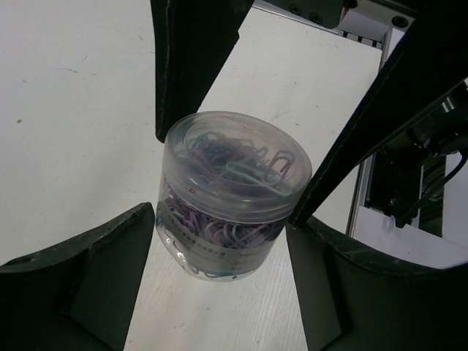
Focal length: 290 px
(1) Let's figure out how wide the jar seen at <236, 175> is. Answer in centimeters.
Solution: ~5 centimeters
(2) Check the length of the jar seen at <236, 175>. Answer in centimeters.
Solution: ~8 centimeters
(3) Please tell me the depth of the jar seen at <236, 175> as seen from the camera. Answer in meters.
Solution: ~0.11 meters
